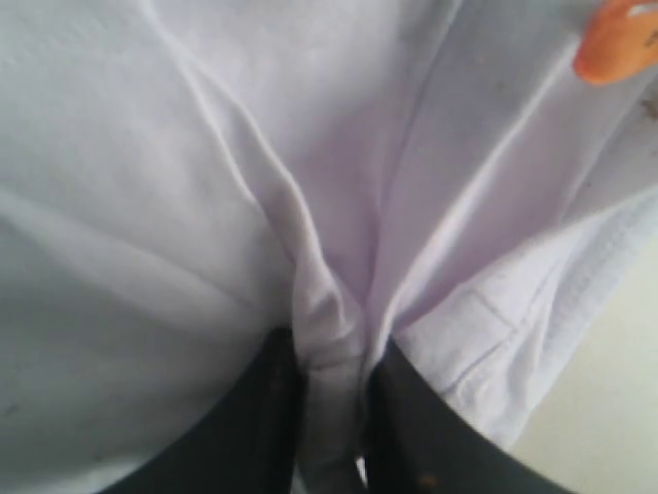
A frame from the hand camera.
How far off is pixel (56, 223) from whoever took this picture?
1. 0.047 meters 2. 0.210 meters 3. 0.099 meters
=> 3
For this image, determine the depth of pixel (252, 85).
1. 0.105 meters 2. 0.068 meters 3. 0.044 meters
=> 1
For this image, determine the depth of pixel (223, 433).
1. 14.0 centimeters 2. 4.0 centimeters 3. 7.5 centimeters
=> 3
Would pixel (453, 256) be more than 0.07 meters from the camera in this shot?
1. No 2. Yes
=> 2
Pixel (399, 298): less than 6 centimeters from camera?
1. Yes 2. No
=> 2
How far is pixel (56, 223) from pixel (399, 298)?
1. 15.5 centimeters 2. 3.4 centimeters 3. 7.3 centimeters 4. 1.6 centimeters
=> 3
